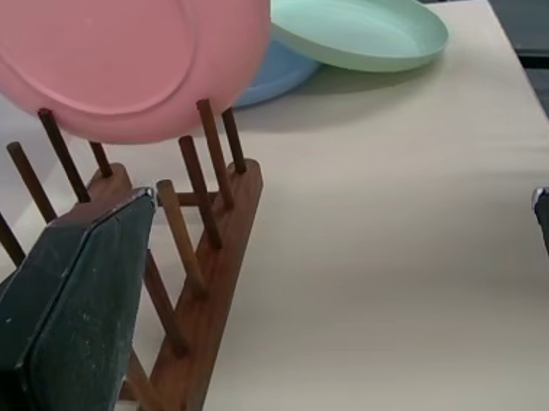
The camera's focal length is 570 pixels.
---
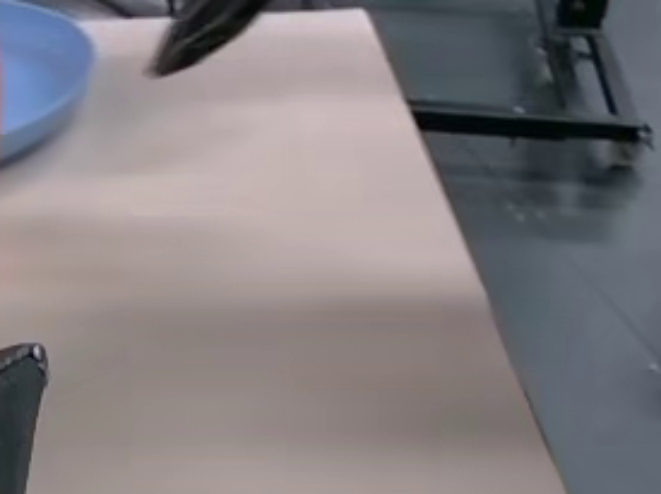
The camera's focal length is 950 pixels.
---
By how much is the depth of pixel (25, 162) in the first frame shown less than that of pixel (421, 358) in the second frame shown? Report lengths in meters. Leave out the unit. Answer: 0.062
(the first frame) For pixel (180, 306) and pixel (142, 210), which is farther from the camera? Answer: pixel (180, 306)
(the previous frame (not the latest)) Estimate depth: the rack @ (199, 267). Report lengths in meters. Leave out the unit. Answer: 0.320
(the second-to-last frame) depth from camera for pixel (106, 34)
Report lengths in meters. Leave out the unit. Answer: 0.315
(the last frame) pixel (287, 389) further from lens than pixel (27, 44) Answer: nope
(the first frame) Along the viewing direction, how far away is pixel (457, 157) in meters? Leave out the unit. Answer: 0.408
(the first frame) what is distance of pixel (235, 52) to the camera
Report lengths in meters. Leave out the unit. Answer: 0.317
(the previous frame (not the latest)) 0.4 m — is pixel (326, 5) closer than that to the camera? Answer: nope
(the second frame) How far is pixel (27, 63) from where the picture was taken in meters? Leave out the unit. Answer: 0.543
